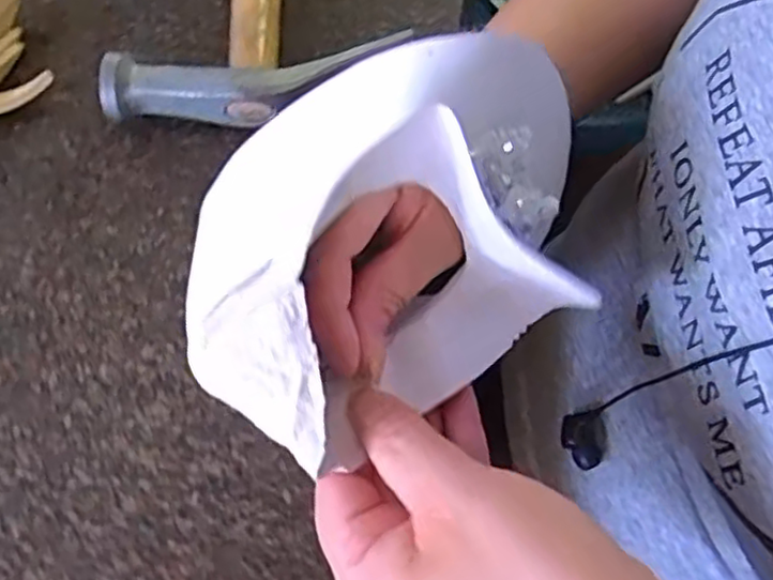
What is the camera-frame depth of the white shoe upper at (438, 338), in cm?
24.5
